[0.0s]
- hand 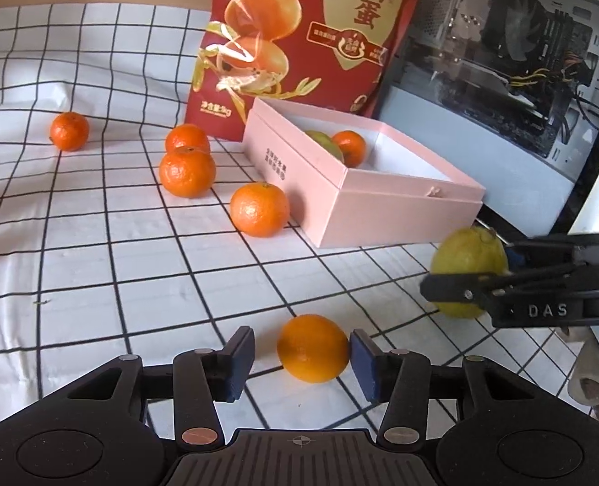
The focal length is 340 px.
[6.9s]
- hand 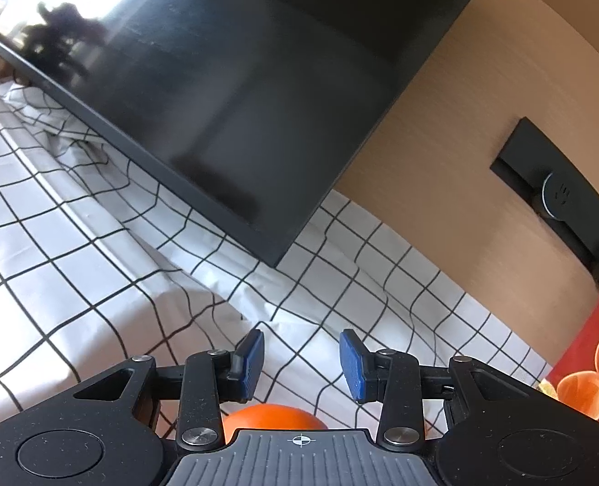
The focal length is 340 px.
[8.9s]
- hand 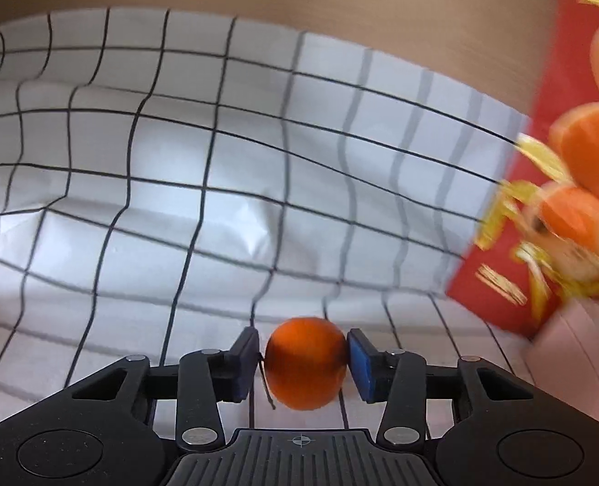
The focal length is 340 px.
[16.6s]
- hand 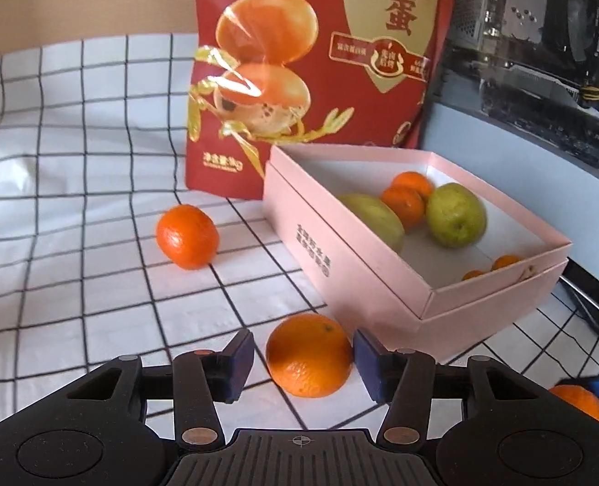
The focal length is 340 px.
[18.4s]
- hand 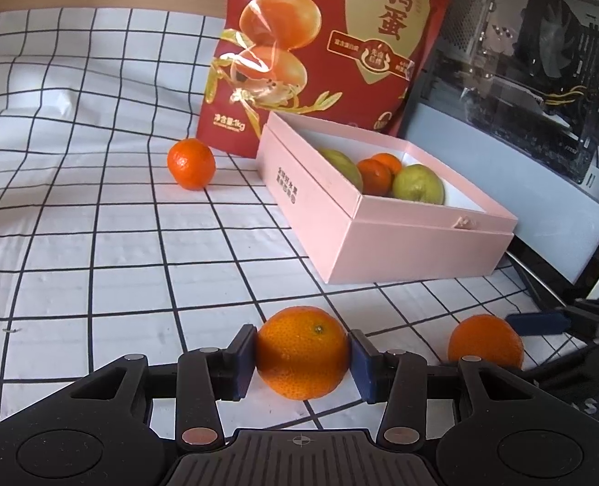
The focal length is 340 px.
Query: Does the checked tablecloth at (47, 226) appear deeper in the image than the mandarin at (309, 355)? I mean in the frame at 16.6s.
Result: Yes
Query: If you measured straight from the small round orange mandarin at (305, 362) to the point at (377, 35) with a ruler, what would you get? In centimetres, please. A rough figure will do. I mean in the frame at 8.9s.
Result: 21 centimeters
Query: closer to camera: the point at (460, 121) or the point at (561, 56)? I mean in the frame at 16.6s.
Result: The point at (561, 56)
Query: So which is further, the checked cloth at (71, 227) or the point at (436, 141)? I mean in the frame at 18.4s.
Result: The point at (436, 141)
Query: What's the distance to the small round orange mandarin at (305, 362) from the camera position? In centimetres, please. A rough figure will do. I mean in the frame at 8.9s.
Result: 12 centimeters
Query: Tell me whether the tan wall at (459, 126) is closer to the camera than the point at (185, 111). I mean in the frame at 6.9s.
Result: No
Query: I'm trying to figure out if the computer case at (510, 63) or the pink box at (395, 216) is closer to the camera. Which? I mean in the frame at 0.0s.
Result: The pink box
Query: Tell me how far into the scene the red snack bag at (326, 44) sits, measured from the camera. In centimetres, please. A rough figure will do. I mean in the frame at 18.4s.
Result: 34 centimeters
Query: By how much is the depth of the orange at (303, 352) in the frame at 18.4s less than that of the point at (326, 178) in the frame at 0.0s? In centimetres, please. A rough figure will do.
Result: 13 centimeters
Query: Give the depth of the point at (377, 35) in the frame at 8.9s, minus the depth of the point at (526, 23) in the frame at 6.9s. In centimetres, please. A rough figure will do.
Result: -12 centimeters
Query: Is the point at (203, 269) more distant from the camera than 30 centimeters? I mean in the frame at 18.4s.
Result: No
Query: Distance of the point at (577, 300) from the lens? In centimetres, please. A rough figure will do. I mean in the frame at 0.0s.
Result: 12 centimeters
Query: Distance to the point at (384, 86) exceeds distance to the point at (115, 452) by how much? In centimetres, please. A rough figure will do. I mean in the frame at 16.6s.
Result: 25 centimeters
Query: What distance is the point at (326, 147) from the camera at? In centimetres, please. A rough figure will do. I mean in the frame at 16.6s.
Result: 31 centimeters
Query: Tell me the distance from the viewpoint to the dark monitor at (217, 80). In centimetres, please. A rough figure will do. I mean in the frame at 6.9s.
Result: 27 centimeters
